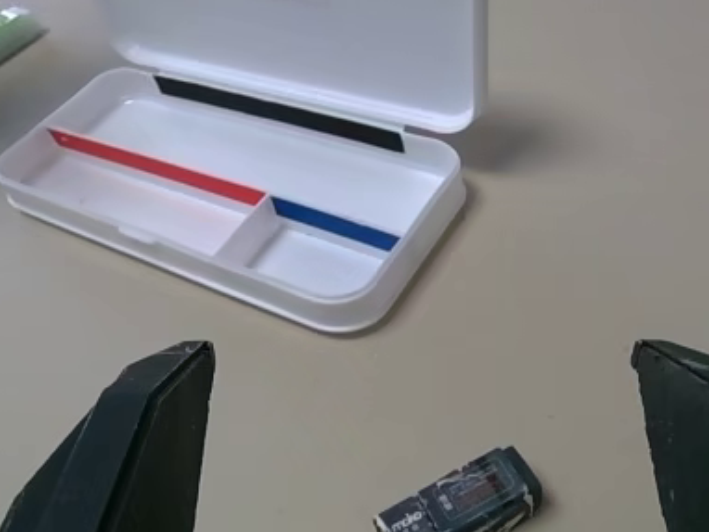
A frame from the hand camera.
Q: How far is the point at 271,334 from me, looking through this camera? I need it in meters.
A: 0.257
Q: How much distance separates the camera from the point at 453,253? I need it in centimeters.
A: 26.9
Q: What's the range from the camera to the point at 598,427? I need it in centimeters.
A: 20.8
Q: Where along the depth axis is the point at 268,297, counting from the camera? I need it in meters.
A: 0.261
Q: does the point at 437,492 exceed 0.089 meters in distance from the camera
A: yes
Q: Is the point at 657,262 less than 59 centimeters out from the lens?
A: yes
